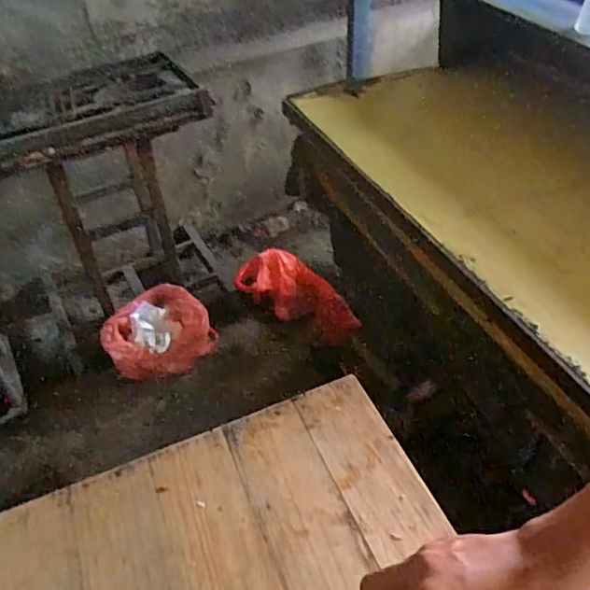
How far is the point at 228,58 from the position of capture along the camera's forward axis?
1.747 metres

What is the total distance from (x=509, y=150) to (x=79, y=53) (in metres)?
1.321

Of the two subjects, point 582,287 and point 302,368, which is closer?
point 582,287

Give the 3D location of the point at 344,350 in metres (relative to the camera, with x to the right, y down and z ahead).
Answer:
(0.148, 0.168, 1.726)

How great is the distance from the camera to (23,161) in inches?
53.33

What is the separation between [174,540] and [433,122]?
1.077 meters

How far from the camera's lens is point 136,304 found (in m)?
1.681

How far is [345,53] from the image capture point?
2004 mm

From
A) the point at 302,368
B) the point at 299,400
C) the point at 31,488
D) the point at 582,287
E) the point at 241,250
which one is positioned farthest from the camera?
the point at 241,250

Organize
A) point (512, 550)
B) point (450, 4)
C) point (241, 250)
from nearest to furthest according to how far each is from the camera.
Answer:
point (512, 550), point (450, 4), point (241, 250)

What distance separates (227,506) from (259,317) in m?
1.240

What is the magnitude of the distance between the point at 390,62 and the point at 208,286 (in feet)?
4.120

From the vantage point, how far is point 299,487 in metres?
0.593

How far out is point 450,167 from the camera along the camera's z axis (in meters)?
1.376

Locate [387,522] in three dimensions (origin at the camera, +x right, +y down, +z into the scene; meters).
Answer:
(0.091, 0.222, 0.558)

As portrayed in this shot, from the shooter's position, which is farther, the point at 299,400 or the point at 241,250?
the point at 241,250

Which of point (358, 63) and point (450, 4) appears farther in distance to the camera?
point (358, 63)

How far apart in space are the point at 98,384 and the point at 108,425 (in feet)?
0.392

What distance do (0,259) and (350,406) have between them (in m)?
1.451

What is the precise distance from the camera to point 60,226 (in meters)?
1.675

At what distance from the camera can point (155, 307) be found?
169.6 cm

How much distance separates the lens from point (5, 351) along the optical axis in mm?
1492

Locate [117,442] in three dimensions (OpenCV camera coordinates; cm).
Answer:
(-49.6, 41.0, 159.6)
